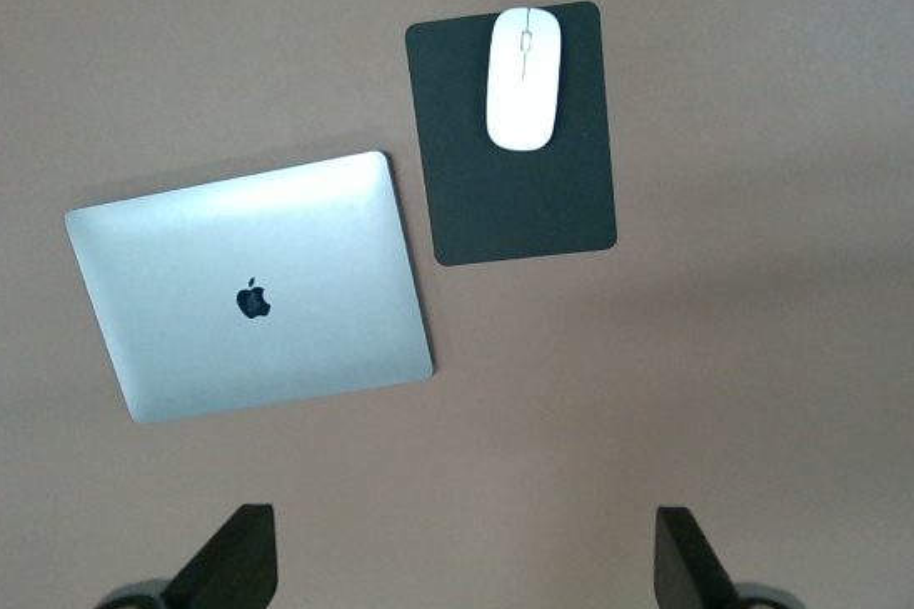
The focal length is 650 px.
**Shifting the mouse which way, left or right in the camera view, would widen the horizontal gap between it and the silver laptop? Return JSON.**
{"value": "right"}

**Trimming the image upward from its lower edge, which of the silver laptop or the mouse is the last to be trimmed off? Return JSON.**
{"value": "the mouse"}

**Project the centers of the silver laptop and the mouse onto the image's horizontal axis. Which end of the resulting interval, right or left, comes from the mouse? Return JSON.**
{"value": "right"}

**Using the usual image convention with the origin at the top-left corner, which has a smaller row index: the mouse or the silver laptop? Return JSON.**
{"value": "the mouse"}

